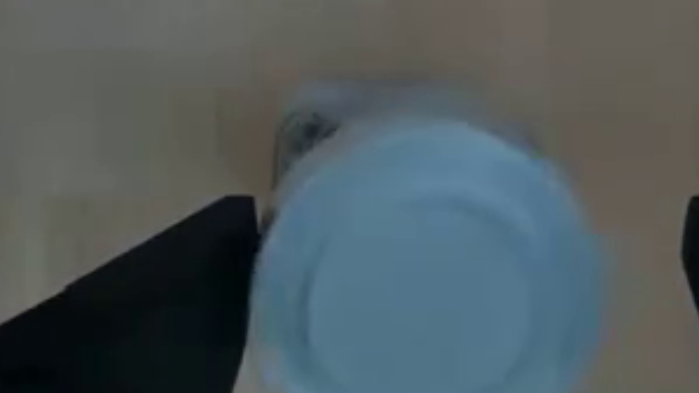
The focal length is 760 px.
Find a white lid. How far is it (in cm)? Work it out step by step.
Pixel: (428, 286)
Edge pixels: (259, 251), (604, 311)
Size in the image = sqrt((604 - 259)^2 + (311 - 251)^2) = 350 px
Real size ≈ 4.6 cm
Depth = focal length * real size / size in the image = 760 * 4.6 / 350 = 10.0 cm
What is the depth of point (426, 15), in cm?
19.8
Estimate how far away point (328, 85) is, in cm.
19.7
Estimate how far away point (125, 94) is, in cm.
19.1
